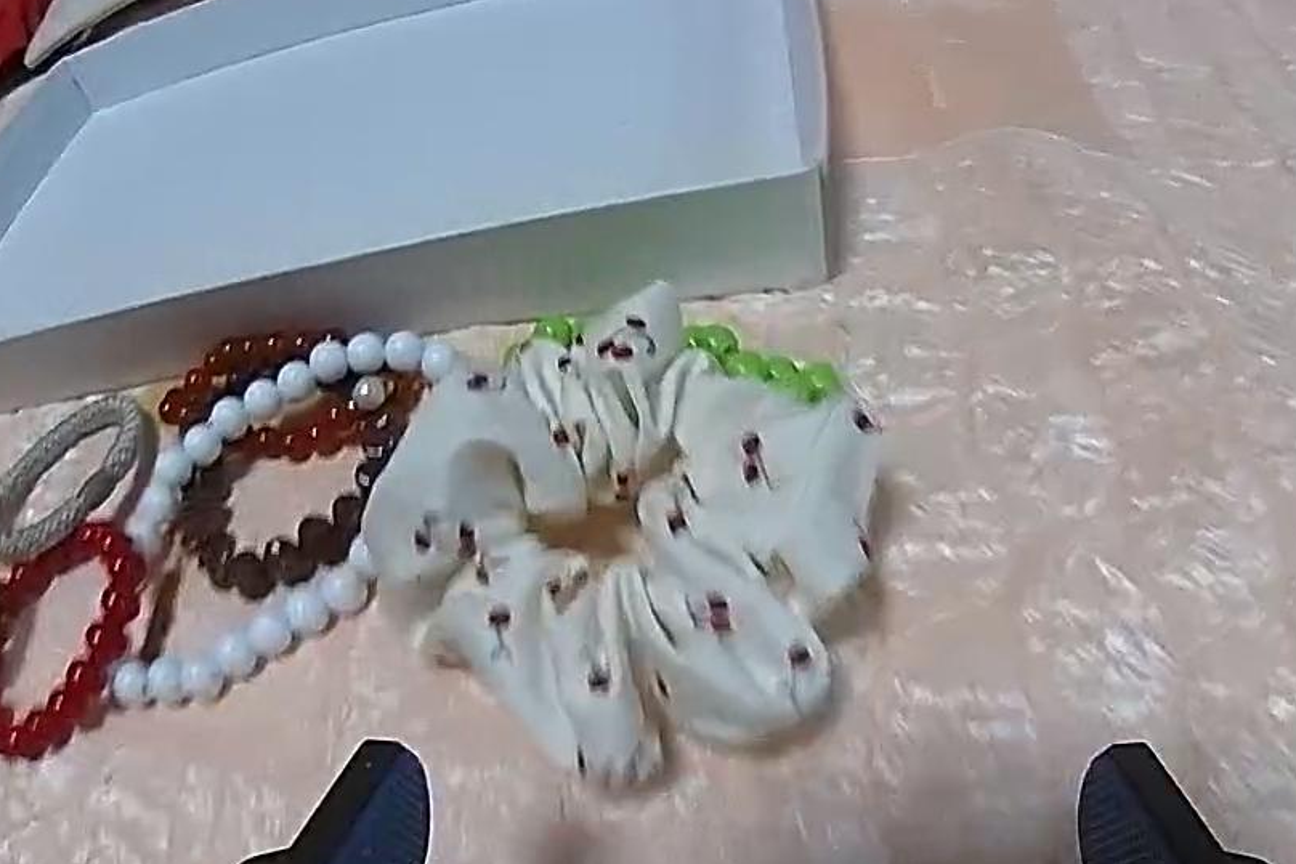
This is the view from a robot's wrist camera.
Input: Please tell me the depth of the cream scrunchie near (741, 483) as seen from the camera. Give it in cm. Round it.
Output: 16 centimetres
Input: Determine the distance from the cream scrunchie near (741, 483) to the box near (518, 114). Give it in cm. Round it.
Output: 19 centimetres
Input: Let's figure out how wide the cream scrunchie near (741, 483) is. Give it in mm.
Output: 78 millimetres
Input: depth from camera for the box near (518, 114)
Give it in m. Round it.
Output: 0.29 metres
